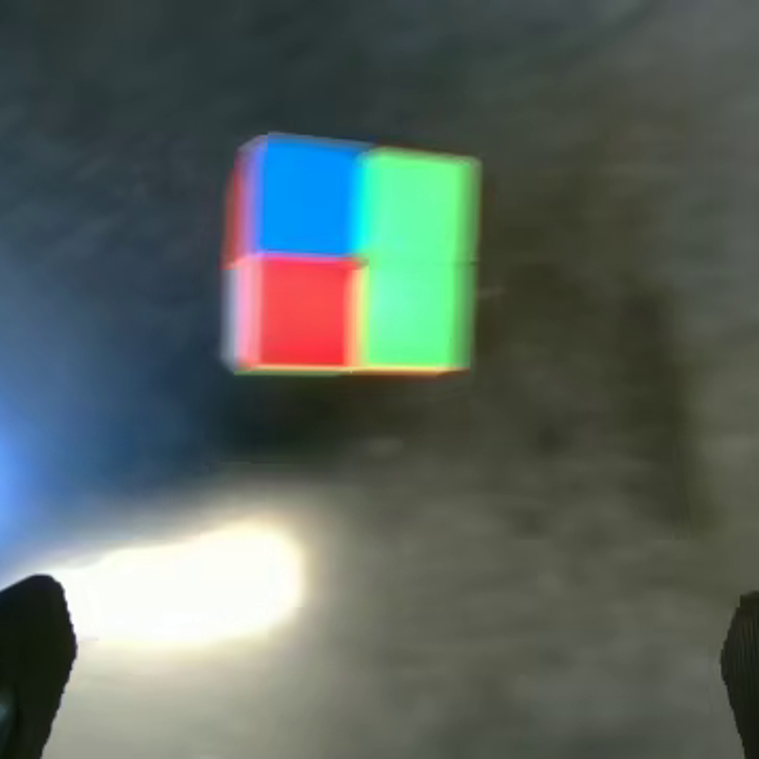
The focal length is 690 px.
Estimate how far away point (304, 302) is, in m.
0.151
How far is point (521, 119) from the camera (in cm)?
21.4
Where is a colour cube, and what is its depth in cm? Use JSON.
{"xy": [353, 213], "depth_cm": 15.3}
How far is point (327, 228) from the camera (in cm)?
15.1
